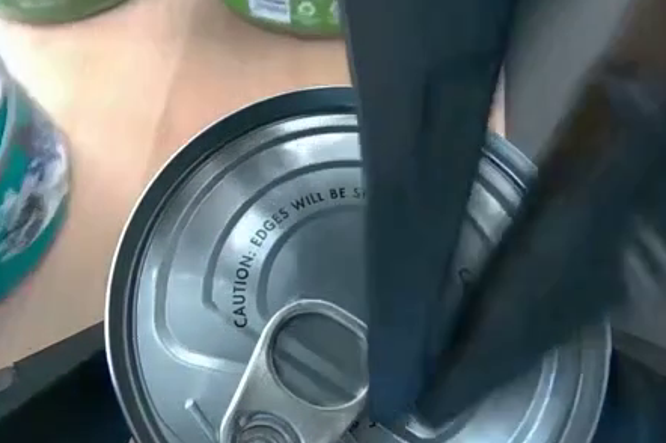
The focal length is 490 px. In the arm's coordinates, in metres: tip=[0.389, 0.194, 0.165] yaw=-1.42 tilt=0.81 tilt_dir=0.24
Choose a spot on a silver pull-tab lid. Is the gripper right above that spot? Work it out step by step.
Silver pull-tab lid: pixel (252, 265)
Where the gripper would land: (346, 325)
Offset right in the picture ≈ -0.017 m
Offset up in the picture ≈ 0.003 m
Picture right, in the arm's axes = (cos(yaw), sin(yaw)) = (cos(-1.42), sin(-1.42)) = (0.150, -0.989)
Picture up, in the arm's axes = (-sin(yaw), cos(yaw)) = (0.989, 0.150)
Move = offset right * picture right + offset up * picture up = -0.017 * (0.150, -0.989) + 0.003 * (0.989, 0.150) = (0.000, 0.017) m
Goal = tip + move = (0.389, 0.194) + (0.000, 0.017) = (0.389, 0.211) m
Distance to move = sqrt(0.000^2 + 0.017^2) = 0.017 m
Lined up (within 0.02 m)? 0.017 < 0.02, so yes
